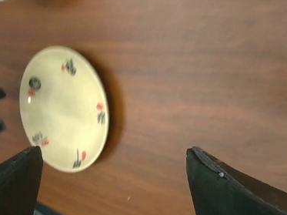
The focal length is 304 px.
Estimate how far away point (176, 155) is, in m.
0.30
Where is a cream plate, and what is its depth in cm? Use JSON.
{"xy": [64, 108], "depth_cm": 38.5}
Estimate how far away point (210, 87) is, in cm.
27.2
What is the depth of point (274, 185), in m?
0.25
